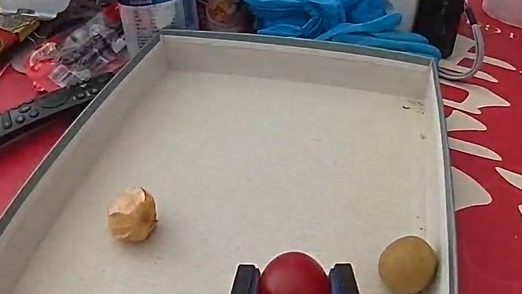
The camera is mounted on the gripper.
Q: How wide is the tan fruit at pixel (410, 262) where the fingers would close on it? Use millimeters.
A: 26
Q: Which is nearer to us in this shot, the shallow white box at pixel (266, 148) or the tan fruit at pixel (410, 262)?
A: tan fruit
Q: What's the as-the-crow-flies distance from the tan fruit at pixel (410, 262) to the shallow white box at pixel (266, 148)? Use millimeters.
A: 117
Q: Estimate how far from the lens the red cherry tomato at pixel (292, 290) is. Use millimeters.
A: 108
